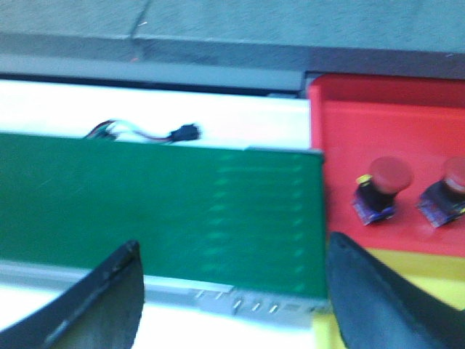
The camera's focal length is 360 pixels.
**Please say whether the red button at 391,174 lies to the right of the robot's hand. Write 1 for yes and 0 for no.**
1

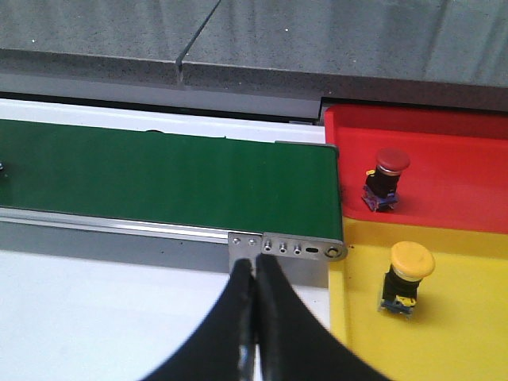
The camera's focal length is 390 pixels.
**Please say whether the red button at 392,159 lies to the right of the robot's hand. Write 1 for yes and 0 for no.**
1

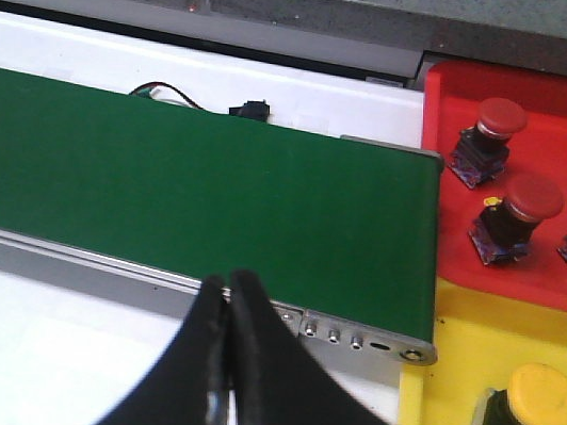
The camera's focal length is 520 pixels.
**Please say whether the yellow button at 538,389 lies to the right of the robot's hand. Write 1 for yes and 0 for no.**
1

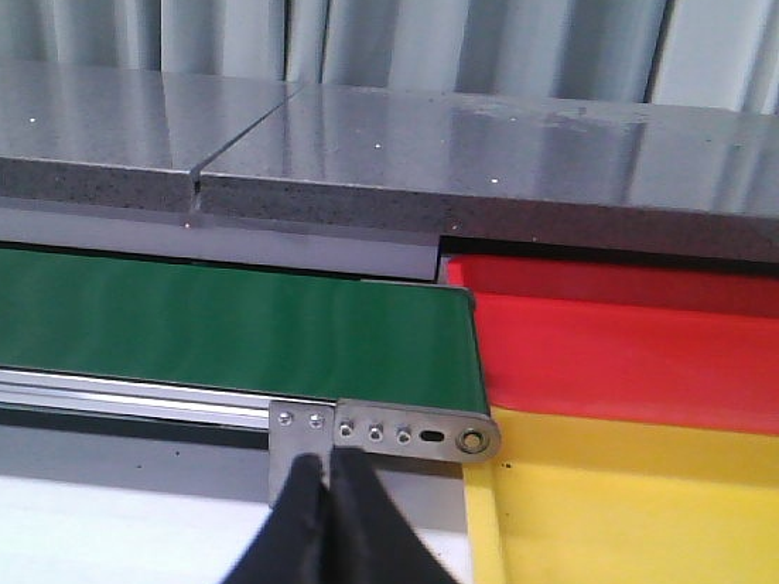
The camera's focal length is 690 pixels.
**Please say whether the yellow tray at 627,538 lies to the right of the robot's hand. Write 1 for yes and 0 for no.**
1

